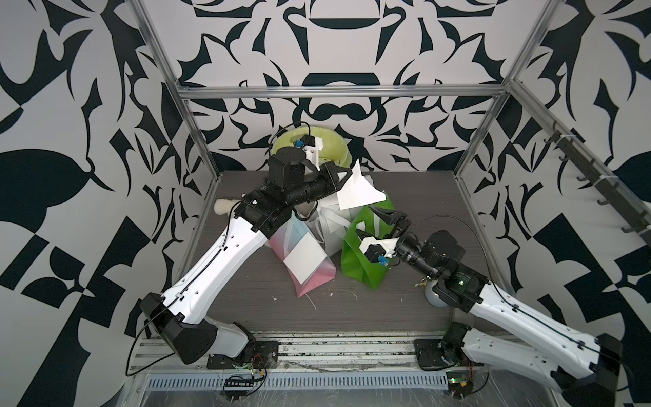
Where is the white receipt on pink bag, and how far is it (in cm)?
(304, 258), 78.3 cm
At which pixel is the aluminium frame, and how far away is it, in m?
(397, 347), 0.767 m
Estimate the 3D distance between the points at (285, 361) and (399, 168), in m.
0.946
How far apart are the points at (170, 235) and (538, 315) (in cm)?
107.7
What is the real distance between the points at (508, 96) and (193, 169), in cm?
129.0
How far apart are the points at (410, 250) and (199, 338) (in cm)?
43.3
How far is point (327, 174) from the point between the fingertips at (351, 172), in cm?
10.6
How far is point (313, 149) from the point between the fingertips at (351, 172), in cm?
11.7
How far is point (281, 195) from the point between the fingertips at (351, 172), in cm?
22.2
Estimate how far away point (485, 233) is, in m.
1.086
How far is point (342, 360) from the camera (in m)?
0.744
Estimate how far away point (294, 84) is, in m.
0.961
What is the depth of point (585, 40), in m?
0.687
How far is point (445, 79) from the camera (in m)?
0.953
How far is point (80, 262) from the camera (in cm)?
58.7
